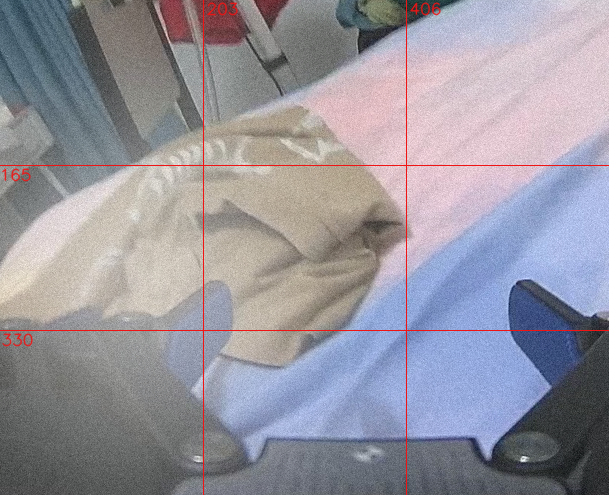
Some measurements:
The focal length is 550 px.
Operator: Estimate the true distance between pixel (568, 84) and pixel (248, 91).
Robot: approximately 56.8 in
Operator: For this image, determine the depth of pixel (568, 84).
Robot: approximately 14.3 in
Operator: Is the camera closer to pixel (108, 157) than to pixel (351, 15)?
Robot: no
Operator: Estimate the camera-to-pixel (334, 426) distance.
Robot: approximately 9.2 in
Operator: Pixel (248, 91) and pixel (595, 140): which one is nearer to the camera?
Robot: pixel (595, 140)
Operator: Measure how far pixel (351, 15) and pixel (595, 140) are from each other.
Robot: approximately 48.7 in
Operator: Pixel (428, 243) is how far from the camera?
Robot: approximately 12.6 in
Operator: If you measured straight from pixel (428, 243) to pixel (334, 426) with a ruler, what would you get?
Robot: approximately 5.2 in
